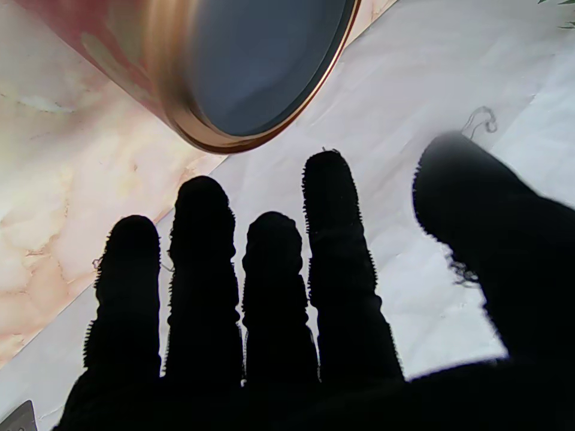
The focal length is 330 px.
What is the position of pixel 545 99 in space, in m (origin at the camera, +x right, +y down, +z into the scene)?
(0.293, -0.134, 0.400)

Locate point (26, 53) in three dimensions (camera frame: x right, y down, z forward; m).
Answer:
(-0.167, -0.104, 0.190)

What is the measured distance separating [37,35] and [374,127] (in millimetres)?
377

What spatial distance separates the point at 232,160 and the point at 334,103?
0.580 ft

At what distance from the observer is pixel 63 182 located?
26.1 cm

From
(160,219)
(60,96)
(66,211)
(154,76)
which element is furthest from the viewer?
(160,219)

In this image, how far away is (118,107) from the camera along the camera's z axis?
26.3 centimetres

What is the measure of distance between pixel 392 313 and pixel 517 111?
0.928 feet

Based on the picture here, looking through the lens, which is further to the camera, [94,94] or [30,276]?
[30,276]

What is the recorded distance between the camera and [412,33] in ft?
1.67

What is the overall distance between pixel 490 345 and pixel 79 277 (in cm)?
40.1

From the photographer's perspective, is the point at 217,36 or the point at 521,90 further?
the point at 521,90

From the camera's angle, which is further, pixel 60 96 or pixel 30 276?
pixel 30 276

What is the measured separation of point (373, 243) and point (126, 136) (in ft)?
0.88

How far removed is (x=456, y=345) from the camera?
0.964 ft

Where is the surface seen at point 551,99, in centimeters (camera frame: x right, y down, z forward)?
(30.0, -13.3, 39.9)

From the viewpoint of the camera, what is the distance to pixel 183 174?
0.38m

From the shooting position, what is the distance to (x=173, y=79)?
0.09 meters

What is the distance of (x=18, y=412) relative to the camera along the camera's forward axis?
11.52 inches

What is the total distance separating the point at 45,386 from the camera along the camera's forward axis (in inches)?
11.89

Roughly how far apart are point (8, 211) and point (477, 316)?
403 mm

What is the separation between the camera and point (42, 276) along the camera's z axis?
0.30 metres

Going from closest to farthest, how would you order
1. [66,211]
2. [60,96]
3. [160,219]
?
[60,96] < [66,211] < [160,219]
